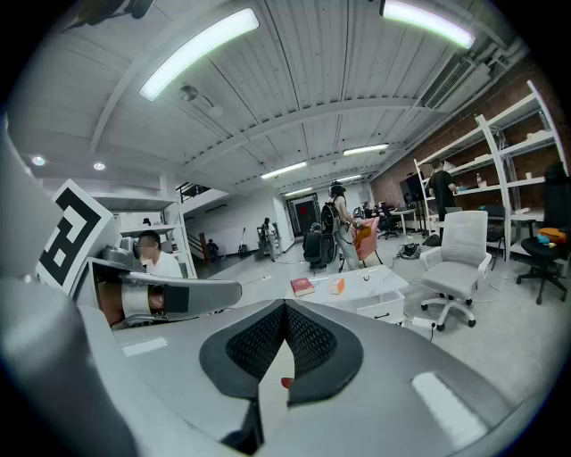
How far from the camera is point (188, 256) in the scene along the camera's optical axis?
189.9 centimetres

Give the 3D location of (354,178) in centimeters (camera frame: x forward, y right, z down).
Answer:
(510.2, 292.3, -228.7)

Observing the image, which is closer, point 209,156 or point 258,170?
point 209,156

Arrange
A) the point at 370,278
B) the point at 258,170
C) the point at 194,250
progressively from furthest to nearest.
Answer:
the point at 194,250, the point at 258,170, the point at 370,278

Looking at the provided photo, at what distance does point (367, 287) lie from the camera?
0.92m

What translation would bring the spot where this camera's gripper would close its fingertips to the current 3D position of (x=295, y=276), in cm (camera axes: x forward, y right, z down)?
(256.5, 22.1, 84.4)

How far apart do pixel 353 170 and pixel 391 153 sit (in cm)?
162.7

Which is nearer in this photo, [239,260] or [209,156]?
[209,156]

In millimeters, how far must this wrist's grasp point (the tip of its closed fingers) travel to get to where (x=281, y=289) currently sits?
2273

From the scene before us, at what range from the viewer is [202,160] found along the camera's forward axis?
227.5 cm

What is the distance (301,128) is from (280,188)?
3.15 meters

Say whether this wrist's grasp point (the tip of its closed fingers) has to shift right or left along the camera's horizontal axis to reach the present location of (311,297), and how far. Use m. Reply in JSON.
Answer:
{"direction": "right", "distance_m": 0.221}

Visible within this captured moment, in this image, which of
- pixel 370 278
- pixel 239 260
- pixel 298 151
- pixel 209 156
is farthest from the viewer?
pixel 239 260

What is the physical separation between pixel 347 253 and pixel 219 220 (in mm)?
5034

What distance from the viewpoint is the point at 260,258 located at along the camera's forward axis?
5169 millimetres

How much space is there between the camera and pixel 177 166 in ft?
7.32

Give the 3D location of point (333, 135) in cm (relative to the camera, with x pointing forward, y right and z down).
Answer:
(262.1, 110.4, -223.7)

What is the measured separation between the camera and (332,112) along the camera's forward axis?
1.68 m

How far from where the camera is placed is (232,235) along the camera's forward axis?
521.9cm

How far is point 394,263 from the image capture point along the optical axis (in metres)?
1.94

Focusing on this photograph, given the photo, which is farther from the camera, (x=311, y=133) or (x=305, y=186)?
(x=305, y=186)

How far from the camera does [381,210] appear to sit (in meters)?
4.08

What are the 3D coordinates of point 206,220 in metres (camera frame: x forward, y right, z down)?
(5.437, -3.460, -0.500)

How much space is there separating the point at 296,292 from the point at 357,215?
13.177 feet

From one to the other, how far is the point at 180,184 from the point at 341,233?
656.4cm

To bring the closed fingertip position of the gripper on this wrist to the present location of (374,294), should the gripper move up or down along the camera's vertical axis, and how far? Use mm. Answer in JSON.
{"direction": "down", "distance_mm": 394}

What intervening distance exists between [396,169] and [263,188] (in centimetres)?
498.6
